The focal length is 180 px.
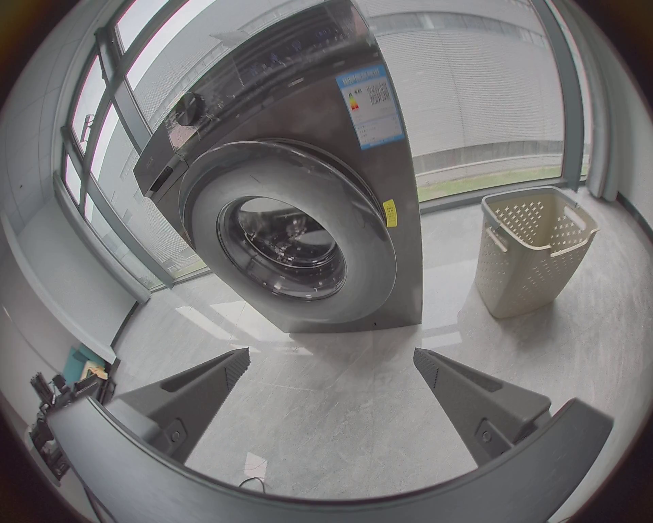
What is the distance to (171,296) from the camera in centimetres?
178.0

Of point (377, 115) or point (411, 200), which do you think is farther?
point (411, 200)

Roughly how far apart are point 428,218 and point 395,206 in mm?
864

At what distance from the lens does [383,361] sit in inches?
21.29

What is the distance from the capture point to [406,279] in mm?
408

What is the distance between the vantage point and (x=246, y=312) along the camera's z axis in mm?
1005

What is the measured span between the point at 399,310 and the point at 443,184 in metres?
0.93

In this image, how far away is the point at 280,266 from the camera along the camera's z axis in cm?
49.0

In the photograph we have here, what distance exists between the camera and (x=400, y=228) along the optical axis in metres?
0.32

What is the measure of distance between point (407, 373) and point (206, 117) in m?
0.80

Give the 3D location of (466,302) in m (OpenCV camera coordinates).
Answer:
(0.526, 0.160, 0.552)

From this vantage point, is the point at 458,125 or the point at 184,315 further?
the point at 184,315

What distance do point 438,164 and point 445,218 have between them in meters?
0.33

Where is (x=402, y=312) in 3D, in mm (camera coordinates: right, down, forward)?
(236, 162, 514)

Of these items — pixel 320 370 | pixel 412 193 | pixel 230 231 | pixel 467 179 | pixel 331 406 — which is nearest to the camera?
pixel 412 193

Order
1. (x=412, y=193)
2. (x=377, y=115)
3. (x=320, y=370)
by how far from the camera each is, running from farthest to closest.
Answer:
(x=320, y=370) > (x=412, y=193) > (x=377, y=115)

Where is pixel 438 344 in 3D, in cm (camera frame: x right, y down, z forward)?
(37.5, 28.6, 50.1)

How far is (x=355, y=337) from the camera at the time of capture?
0.65 meters

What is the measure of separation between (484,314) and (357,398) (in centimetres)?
53.0

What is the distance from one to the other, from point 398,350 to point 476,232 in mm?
733

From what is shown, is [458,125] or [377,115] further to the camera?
[458,125]

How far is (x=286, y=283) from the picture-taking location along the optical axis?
49.0 cm

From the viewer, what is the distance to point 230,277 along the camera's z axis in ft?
1.47
